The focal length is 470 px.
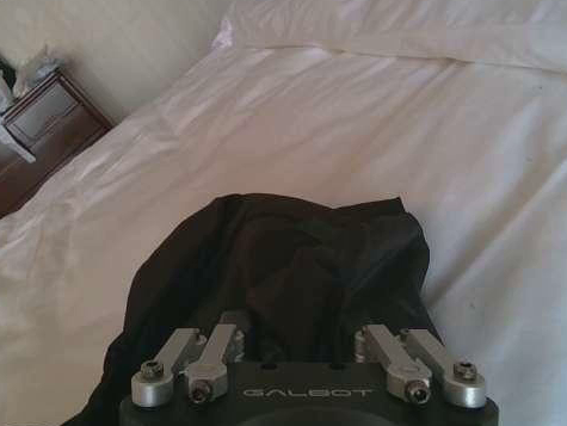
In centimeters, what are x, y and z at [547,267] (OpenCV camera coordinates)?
(13.8, 2.9, 24.7)

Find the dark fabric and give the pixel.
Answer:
[287, 260]

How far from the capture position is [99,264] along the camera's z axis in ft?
2.122

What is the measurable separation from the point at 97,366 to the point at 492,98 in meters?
0.436

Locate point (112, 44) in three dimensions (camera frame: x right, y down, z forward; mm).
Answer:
(-1168, -1153, 3151)

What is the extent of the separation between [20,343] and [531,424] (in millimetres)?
589

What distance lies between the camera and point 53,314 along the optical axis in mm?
608

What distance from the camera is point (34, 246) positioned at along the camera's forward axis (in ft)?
3.160

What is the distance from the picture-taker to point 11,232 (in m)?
1.283

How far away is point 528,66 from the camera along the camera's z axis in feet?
1.197

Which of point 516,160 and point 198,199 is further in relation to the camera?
point 198,199

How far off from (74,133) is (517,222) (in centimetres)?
291.0

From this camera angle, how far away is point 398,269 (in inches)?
10.38

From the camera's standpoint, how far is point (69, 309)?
592mm

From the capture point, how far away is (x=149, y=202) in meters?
0.699

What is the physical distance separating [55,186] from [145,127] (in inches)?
14.52

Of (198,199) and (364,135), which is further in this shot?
(198,199)
